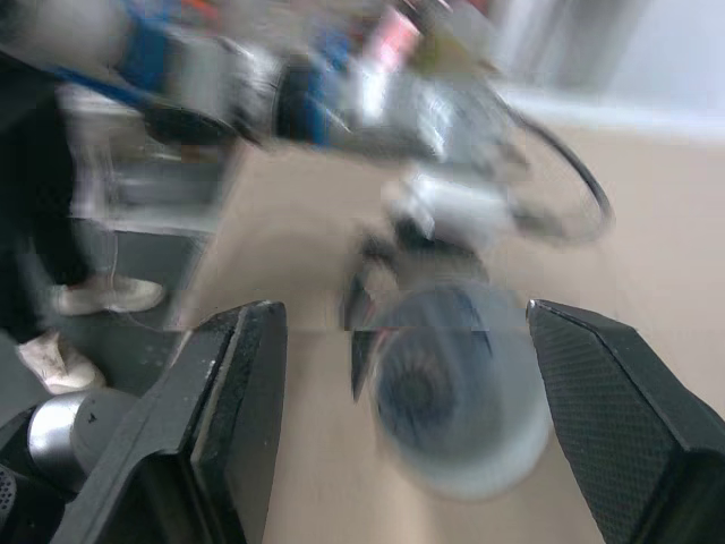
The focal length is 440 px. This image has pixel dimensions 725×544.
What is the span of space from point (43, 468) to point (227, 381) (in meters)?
0.347

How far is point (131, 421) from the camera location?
0.061 meters

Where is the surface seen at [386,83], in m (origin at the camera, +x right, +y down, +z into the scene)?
(0.013, -0.113, 0.262)

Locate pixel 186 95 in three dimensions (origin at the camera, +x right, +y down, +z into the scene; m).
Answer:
(-0.111, -0.110, 0.272)

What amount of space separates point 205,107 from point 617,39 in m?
0.992

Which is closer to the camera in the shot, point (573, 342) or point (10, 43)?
point (573, 342)

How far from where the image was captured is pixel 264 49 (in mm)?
285

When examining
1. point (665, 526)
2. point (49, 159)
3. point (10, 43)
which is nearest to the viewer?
point (665, 526)

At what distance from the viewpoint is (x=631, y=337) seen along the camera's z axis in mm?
75

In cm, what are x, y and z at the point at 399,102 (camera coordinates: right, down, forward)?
(2.0, -10.0, 26.0)

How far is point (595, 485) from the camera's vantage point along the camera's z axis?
2.94 inches

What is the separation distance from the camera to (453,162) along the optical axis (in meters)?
0.249

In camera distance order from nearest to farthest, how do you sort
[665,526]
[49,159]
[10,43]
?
1. [665,526]
2. [10,43]
3. [49,159]

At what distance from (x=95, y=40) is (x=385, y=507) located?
0.301 meters

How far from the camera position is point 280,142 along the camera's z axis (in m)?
0.293

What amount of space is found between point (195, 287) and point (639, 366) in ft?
1.067

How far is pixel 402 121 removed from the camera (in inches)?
10.24

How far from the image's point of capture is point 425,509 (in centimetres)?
24.0

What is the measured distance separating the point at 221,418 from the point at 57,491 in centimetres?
35.6

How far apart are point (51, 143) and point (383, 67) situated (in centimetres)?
91.4

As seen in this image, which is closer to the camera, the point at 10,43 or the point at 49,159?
the point at 10,43

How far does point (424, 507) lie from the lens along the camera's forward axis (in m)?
0.241

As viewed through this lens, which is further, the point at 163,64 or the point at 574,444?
the point at 163,64
